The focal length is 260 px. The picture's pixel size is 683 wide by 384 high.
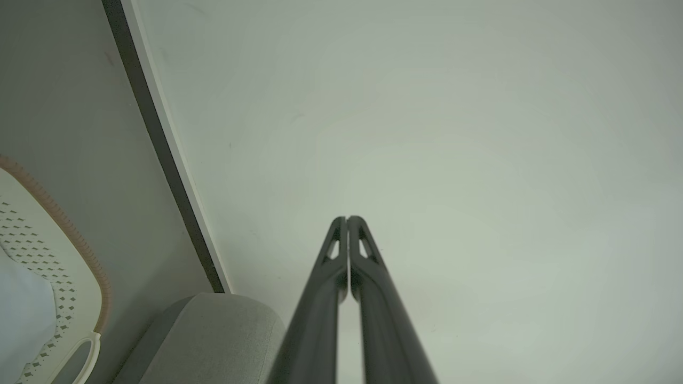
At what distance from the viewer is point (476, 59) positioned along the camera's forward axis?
0.518 metres

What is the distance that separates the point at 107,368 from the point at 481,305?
1079 millimetres

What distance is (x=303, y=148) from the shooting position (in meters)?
0.636

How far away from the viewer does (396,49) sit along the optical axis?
515mm

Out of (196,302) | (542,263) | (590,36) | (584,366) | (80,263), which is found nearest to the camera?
(80,263)

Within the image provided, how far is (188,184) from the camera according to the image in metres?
0.691

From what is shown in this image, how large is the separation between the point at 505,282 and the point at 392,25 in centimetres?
83.9

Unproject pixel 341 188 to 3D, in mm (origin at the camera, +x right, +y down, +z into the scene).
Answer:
(-1, -41, 694)

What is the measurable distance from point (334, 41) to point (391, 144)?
0.828 feet

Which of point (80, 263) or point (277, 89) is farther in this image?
point (277, 89)

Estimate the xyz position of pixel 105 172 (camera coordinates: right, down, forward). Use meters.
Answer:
(-0.486, -0.063, 0.518)

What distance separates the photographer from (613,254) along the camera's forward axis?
758 millimetres

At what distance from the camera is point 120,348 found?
0.554m

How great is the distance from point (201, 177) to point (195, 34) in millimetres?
338

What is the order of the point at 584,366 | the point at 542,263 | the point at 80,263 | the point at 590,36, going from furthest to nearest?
the point at 584,366
the point at 542,263
the point at 590,36
the point at 80,263

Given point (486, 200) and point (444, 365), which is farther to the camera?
point (444, 365)

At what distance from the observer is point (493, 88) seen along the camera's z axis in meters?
0.546

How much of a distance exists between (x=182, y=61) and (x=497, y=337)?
4.521 feet

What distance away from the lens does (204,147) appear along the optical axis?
647mm

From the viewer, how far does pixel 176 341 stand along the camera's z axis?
55.4 centimetres

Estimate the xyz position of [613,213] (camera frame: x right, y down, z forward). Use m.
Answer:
(0.746, 0.027, 0.681)

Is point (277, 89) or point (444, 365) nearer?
point (277, 89)

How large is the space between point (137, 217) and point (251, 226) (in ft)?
0.912
